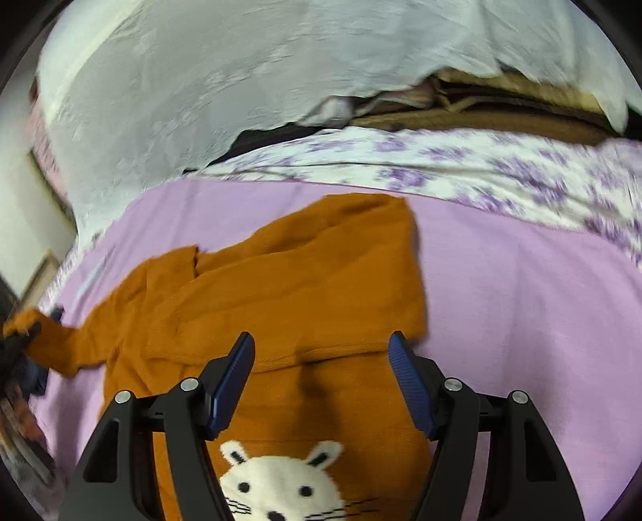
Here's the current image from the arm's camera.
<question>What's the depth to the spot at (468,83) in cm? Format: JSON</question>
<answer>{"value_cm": 29.6}</answer>
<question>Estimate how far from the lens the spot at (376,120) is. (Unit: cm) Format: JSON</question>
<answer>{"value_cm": 40.2}</answer>
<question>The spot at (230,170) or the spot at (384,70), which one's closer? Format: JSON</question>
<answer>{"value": "spot at (384,70)"}</answer>
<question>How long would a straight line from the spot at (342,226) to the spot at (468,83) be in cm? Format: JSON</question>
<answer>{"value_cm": 41.5}</answer>
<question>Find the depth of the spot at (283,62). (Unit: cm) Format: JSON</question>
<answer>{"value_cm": 35.8}</answer>
